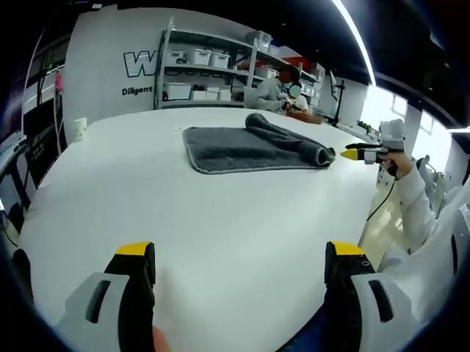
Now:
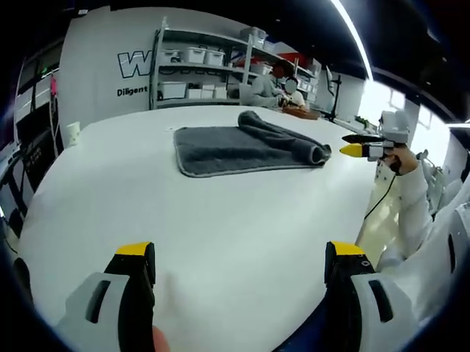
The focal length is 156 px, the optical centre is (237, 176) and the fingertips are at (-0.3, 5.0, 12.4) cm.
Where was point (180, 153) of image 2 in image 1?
[192, 151]
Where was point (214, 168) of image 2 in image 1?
[226, 166]
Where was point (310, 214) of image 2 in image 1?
[316, 212]
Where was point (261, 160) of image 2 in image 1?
[271, 160]
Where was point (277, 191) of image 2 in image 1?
[285, 190]
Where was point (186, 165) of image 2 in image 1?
[199, 162]
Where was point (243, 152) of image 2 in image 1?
[253, 152]
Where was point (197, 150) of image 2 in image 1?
[210, 149]
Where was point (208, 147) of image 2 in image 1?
[219, 146]
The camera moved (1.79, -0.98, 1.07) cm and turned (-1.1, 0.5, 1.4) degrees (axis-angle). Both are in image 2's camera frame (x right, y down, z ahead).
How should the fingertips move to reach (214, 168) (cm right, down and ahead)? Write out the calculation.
Same point in image 1: (226, 166)
Lens distortion: small
Without the rotation = (226, 166) rotated by (1.1, -0.5, -1.4) degrees = (224, 163)
Shift in x = 224 - 214 = 10 px
Pixels from centre = 224 - 237 = -13 px
Depth = (focal length * move right - pixels from centre * move ahead) / shift = (156 * 1.79 - (-13) * 1.07) / 10 = (279.24 - (-13.91)) / 10 = 293.15 / 10 = 29.3 cm
Right of the camera = (x - centre x) * depth / focal length = (214 - 237) * 29.3 / 156 = -4.3 cm
Down from the camera = (y - centre y) * depth / focal length = (168 - 176) * 29.3 / 156 = -1.5 cm
From the fingertips = (right, down, depth) - fingertips = (-4.3, -1.5, 29.3) - (-0.3, 5.0, 12.4) = (-4.0, -6.5, 16.9) cm
Between the fingers? no
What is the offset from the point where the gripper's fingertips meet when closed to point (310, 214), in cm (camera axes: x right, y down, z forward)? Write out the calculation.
Same point in image 1: (316, 212)
Lens distortion: too large to triangulate
Estimated depth ~ 22.0 cm
Right of the camera ~ 11.3 cm
Down from the camera ~ 6.0 cm
From the fingertips = (right, down, depth) - fingertips = (11.3, 6.0, 22.0) - (-0.3, 5.0, 12.4) = (11.6, 1.0, 9.6) cm
Between the fingers? no
